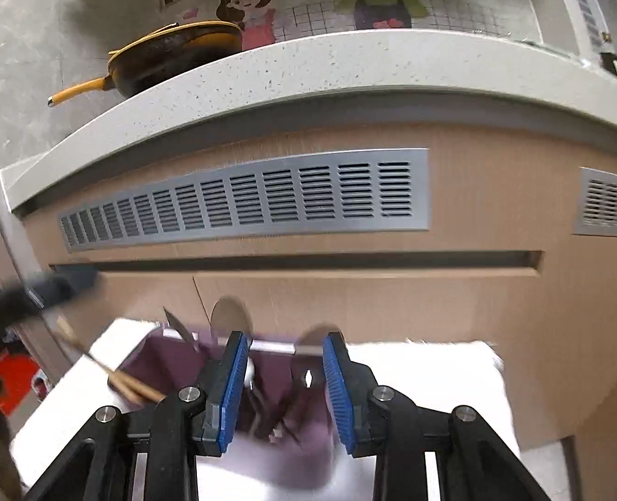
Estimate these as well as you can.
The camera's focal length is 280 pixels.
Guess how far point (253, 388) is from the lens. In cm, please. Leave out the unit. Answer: 20.5
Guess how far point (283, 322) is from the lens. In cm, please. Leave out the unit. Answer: 35.5
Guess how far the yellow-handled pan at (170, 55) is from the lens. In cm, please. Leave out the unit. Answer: 38.3
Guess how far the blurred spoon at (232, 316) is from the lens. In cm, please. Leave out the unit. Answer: 37.0
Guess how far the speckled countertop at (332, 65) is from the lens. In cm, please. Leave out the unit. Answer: 19.5
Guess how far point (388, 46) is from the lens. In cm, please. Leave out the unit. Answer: 17.8
